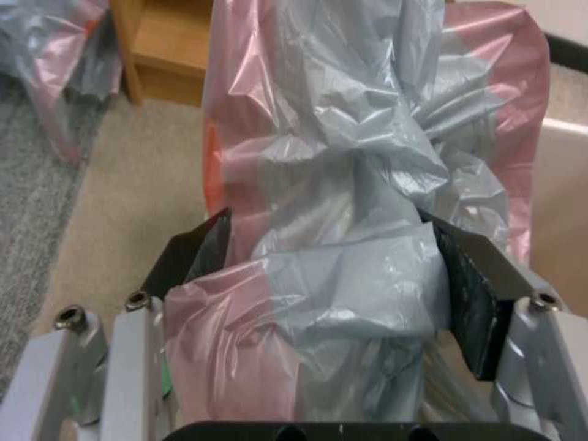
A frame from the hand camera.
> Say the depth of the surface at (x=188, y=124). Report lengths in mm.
Somewhere near 434 mm.
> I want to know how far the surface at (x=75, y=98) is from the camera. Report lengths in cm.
40.0 cm or so.
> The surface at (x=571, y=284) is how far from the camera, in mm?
About 245 mm.
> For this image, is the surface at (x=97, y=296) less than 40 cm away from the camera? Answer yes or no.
Yes.
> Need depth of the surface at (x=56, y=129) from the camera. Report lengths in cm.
I'd estimate 28.6 cm.
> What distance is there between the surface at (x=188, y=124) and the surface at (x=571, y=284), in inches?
Somewhere around 17.8 in.
